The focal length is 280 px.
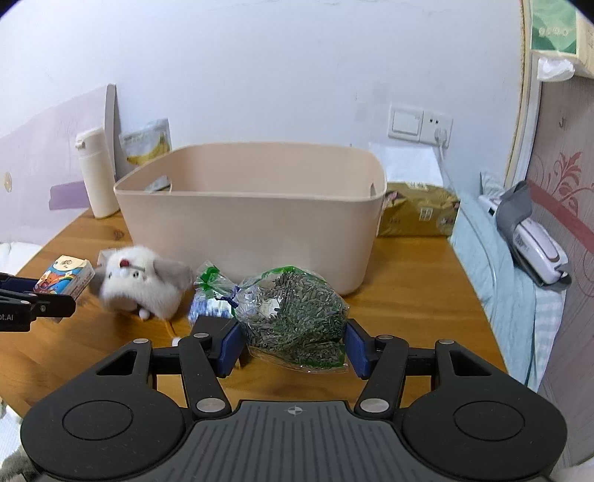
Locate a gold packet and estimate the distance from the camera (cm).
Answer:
(419, 215), 36.8 cm

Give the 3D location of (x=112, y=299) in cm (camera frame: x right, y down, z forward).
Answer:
(-18.1, 3.9, 23.0)

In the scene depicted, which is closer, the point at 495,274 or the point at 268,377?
the point at 268,377

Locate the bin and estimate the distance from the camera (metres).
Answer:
[252,219], 0.229 metres

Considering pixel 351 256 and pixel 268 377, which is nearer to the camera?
pixel 268 377

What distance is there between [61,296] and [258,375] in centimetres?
17.1

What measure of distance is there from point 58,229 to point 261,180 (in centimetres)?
91.7

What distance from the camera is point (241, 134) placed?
672 millimetres

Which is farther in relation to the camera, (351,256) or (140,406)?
(351,256)

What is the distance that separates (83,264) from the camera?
19.4 cm

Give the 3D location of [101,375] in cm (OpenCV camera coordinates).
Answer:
(-5.8, 3.4, 6.2)

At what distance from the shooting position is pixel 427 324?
0.258m

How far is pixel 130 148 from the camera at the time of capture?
18.92 inches

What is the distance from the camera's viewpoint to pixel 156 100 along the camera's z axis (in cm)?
62.0

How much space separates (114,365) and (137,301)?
187 mm

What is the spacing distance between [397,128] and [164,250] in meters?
0.613

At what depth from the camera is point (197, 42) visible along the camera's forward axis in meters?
0.518

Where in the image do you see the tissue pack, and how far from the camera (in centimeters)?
(64, 276), 17.6 centimeters

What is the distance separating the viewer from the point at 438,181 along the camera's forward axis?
0.398 m

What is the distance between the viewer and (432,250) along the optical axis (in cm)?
36.8
